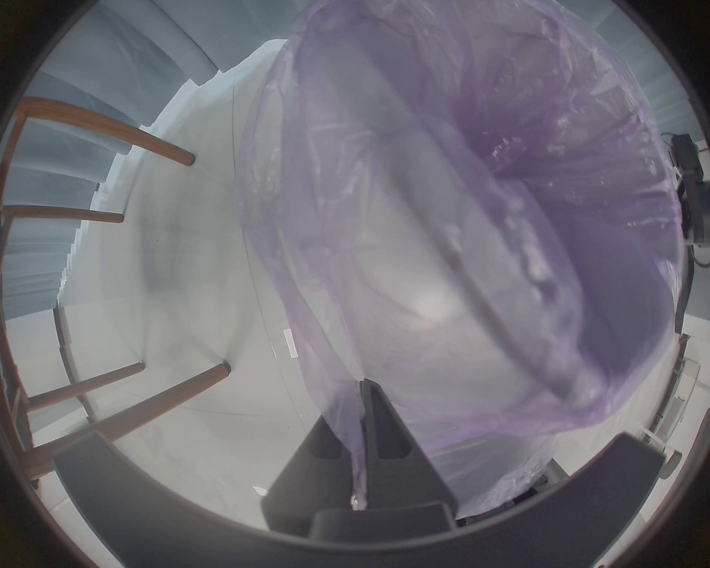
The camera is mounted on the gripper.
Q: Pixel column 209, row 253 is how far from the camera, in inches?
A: 11 in.
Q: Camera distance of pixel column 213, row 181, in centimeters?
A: 26 cm.
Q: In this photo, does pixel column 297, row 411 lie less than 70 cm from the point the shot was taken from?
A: yes
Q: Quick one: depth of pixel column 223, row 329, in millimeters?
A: About 295 mm.
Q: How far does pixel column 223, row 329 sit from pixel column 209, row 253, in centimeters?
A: Straight line: 13 cm.
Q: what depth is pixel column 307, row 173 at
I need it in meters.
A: It's roughly 0.23 m from the lens.
